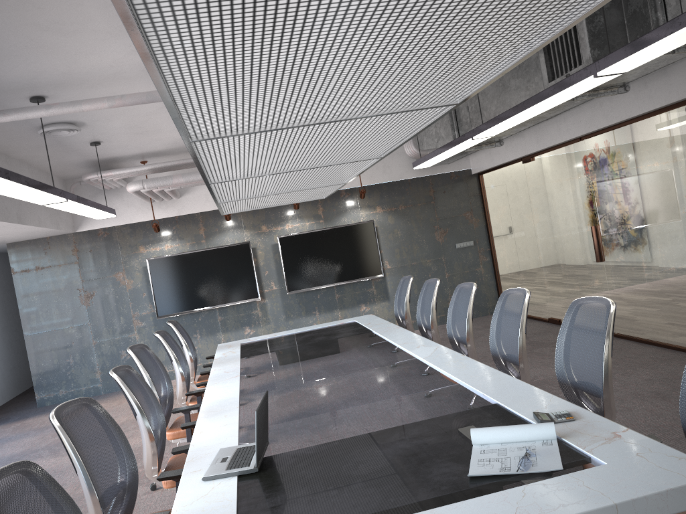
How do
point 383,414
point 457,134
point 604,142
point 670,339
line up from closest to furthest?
point 383,414 → point 670,339 → point 604,142 → point 457,134

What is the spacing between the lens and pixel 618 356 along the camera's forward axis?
6.30 m

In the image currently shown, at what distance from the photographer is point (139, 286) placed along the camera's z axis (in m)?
9.28

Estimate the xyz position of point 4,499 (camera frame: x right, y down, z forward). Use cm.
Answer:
(-105, 75, 184)

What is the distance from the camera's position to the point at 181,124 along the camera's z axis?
7.81ft

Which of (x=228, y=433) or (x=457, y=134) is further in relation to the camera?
(x=457, y=134)

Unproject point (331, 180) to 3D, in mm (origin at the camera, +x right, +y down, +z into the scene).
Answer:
(-114, -749, 5799)

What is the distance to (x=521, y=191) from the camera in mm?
8832

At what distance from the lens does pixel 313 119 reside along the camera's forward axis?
282 cm

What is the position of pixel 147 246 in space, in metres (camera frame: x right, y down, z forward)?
(-3.07, -0.16, 9.30)

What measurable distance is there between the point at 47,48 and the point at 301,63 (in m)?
2.93

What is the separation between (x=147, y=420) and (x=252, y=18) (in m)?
2.84

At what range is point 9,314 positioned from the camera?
35.4 feet

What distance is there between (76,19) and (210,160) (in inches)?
50.5

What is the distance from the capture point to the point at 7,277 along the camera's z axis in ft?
36.0

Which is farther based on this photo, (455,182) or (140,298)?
(455,182)

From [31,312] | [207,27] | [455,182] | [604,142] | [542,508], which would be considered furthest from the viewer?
[455,182]

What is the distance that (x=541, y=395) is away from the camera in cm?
309

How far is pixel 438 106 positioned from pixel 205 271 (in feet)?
22.9

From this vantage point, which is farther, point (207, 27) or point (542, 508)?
point (542, 508)

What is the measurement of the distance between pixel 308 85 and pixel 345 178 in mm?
3646

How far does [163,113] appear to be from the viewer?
245 inches

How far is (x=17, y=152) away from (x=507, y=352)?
5.84m
